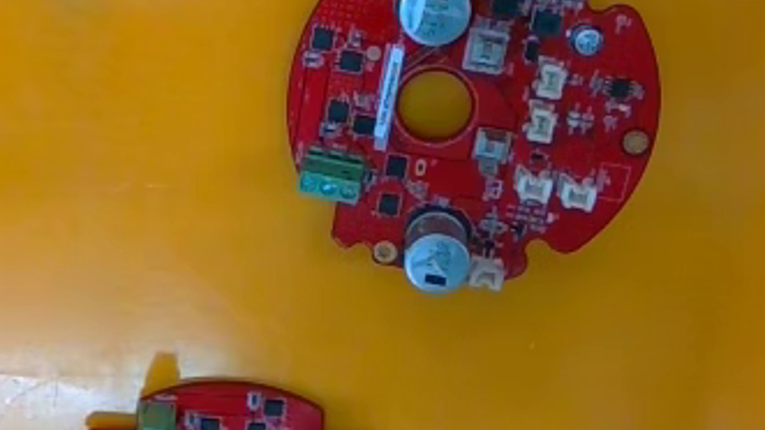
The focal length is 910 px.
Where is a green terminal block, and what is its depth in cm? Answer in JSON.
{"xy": [322, 172], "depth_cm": 22.6}
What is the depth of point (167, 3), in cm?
22.6
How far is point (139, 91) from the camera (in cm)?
23.4
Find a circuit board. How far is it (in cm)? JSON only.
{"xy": [565, 114], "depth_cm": 22.1}
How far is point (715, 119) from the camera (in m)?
0.24
